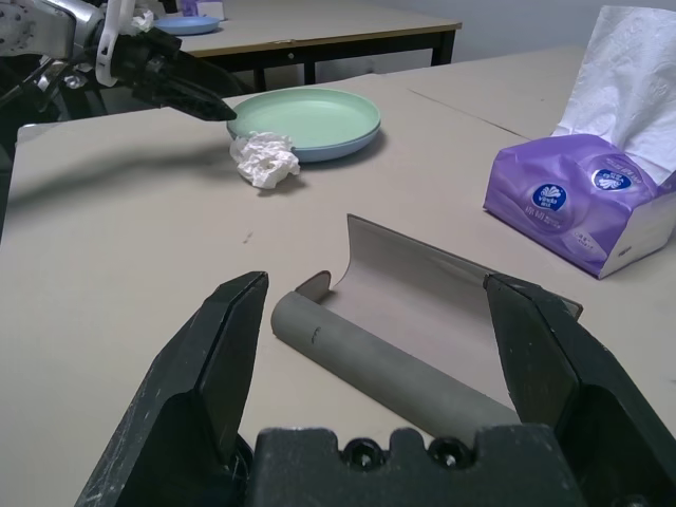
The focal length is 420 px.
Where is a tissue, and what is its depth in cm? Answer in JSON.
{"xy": [264, 157], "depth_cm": 40.6}
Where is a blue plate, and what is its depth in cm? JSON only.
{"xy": [193, 25], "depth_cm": 116.0}
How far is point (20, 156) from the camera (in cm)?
48.1
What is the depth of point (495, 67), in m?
0.871
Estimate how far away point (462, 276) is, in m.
0.256
